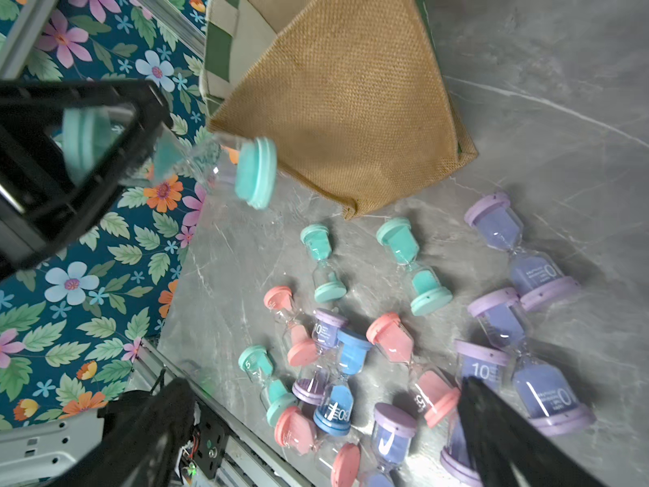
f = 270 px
I'd like the distance from the camera to the spot at (x=119, y=220). Give it in centimetres. Roughly is fine.
=> ~63 centimetres
Of the spot at (x=85, y=337) and the spot at (x=339, y=309), which has the smaller depth?
=> the spot at (x=339, y=309)
Is the spot at (x=542, y=107) farther from the camera than the spot at (x=80, y=104), or is it the other way around?
=> the spot at (x=542, y=107)
How far from the spot at (x=80, y=104) is the spot at (x=119, y=220)? Give it in centimetres. Roughly is fine.
=> ~65 centimetres
For this image, determine the depth of the spot at (x=549, y=195). Give it in centimetres. Roughly is fine.
=> ~27 centimetres
Is the camera more than 8.3 centimetres away from the spot at (x=108, y=133)?
=> yep
If I drew a straight line from the spot at (x=108, y=133) to the spot at (x=549, y=195), how long would it be? Give it in centimetres. Roughly is fine.
=> ~36 centimetres
The spot at (x=339, y=309) and the spot at (x=542, y=107): distance? Give it in centimetres. Roughly is fine.
=> ~32 centimetres
